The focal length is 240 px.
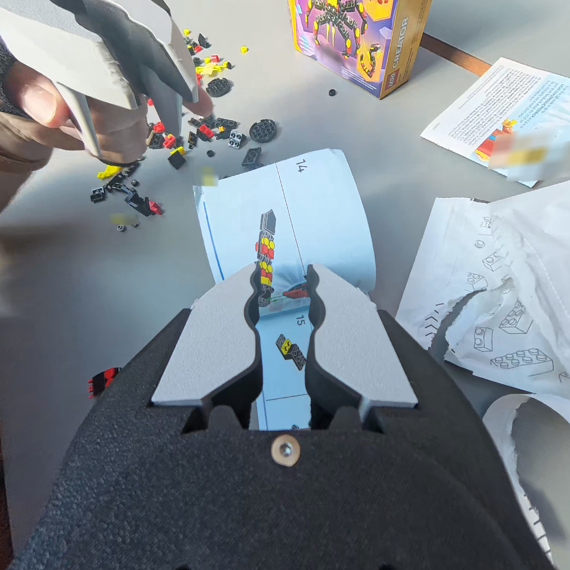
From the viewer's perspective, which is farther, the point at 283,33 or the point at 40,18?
the point at 283,33

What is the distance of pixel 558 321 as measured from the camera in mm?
124

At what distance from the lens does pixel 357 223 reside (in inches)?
5.79

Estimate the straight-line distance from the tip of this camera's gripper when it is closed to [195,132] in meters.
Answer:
0.27

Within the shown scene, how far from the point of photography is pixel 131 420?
5.8 centimetres

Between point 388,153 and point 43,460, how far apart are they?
415mm

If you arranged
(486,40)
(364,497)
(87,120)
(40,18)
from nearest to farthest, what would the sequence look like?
(364,497) → (40,18) → (87,120) → (486,40)

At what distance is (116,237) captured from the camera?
0.27 metres

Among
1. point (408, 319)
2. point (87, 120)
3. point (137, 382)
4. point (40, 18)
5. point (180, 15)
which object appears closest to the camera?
point (137, 382)

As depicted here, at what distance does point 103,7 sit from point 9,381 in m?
0.31

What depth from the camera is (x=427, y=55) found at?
0.27 metres

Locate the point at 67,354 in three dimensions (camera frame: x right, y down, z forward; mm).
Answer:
(-208, 67, 229)

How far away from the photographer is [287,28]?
1.113 feet

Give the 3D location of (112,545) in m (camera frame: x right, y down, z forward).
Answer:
(-0.027, 0.041, 0.038)

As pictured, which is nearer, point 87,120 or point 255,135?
point 87,120

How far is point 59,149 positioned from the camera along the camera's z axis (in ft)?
1.10

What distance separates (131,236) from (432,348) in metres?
0.31

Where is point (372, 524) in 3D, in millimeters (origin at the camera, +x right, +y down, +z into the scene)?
(15, 40, 40)

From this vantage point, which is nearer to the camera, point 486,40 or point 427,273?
point 427,273

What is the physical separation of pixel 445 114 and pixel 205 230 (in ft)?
0.85

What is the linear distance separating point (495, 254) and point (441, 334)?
0.07 metres

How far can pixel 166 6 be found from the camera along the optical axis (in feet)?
0.41

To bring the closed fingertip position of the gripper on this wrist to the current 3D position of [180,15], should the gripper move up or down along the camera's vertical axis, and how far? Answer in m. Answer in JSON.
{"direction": "up", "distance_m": 0.446}

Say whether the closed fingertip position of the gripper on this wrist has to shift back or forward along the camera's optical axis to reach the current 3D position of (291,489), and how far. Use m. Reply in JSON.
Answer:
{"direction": "back", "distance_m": 0.099}

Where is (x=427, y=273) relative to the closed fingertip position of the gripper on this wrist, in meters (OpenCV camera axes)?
(0.114, 0.001, 0.046)

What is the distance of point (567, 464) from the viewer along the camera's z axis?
14.2cm

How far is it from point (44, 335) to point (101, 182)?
19.2 cm
